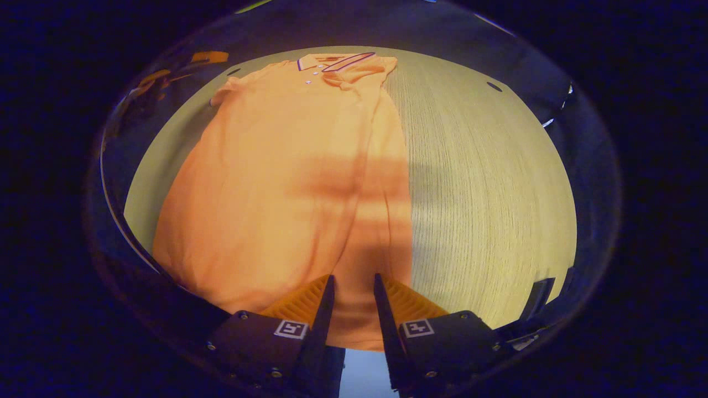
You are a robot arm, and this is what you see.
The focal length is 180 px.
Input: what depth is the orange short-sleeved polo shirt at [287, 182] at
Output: 170 mm
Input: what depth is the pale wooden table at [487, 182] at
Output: 172 mm
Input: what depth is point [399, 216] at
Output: 160 mm
